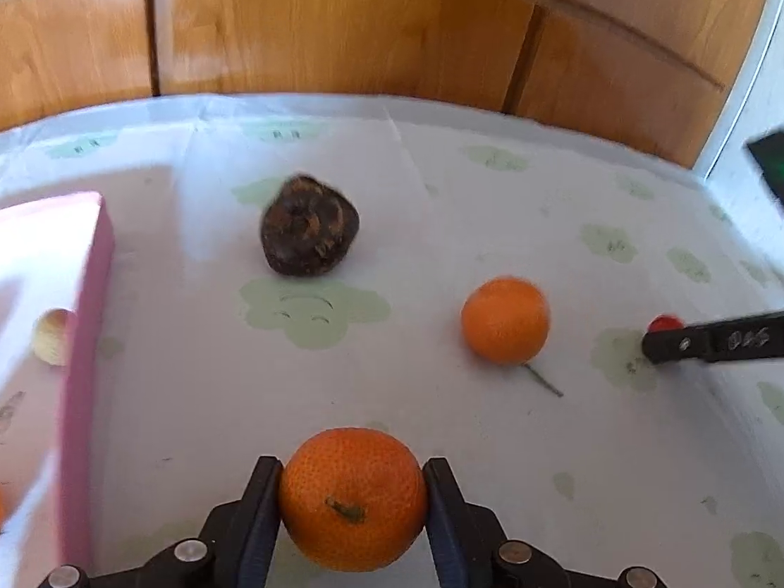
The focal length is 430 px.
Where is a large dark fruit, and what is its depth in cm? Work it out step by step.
Location: (309, 226)
Opposite edges: (283, 274), (329, 187)
Apparent size = √((329 - 283)² + (274 - 187)²) = 98 px
Actual size ≈ 4.9 cm
Distance from the camera = focal length · actual size / apparent size = 430 · 4.9 / 98 = 21.5 cm
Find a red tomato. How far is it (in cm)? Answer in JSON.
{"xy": [665, 322], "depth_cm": 21.3}
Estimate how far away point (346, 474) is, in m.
0.098
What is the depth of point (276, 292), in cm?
20.6
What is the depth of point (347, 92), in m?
0.398
